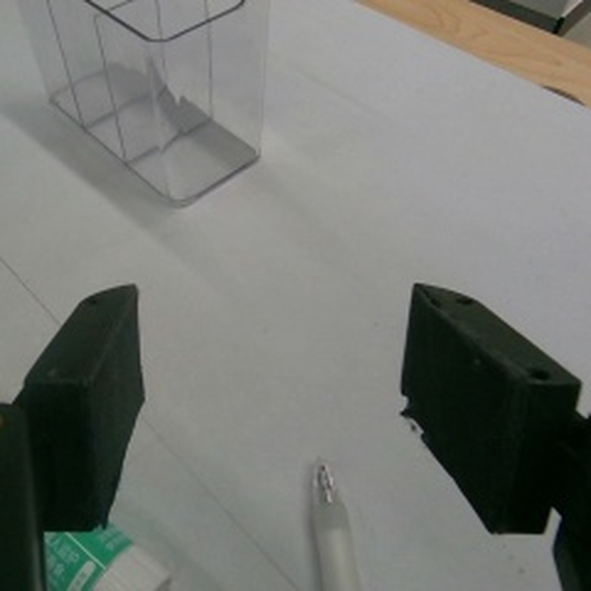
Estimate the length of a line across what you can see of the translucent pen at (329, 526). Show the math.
Actual span ≈ 1.3 cm
Edge pixels: (310, 529), (349, 524)
Apparent span = sqrt((349 - 310)^2 + (529 - 524)^2) = 39 px
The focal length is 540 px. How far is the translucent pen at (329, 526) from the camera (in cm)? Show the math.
Distance = focal length * actual span / apparent span = 540 * 1.3 / 39 = 18.0 cm
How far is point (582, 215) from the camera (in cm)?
25.5
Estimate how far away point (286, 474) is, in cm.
18.8
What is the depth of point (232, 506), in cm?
18.2
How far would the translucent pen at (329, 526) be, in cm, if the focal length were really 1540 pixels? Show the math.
Distance = focal length * actual span / apparent span = 1540 * 1.3 / 39 = 51.3 cm
